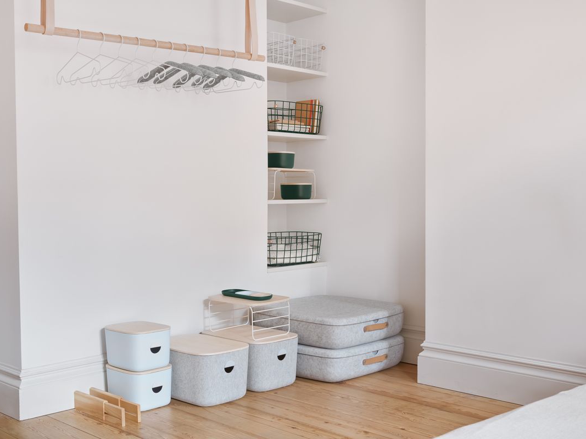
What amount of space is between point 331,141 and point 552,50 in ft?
4.88

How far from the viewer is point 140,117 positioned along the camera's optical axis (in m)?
2.92

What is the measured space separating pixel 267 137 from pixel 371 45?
81 cm

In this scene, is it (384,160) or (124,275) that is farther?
(384,160)

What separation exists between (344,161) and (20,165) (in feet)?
6.17

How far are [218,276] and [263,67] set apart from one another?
1.18m

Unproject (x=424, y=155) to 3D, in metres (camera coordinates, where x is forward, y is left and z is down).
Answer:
(3.42, -0.71, -0.35)

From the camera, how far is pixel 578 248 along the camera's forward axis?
101 inches

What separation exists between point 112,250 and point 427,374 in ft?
5.26

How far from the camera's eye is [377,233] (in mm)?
3614

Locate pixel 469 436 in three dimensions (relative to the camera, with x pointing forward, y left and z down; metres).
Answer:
(1.31, -0.37, 0.45)

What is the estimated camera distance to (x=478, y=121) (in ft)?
9.37

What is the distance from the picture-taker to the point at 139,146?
2.91 m

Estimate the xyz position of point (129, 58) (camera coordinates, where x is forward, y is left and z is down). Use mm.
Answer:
(2887, 748, -737)

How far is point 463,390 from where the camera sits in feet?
9.57

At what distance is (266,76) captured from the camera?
3439 mm

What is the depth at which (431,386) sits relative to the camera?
9.96 ft

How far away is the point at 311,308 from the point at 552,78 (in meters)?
1.61

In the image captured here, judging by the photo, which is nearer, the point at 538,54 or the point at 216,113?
the point at 538,54

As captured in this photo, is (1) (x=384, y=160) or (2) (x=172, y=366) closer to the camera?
(2) (x=172, y=366)

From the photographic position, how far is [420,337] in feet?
11.3
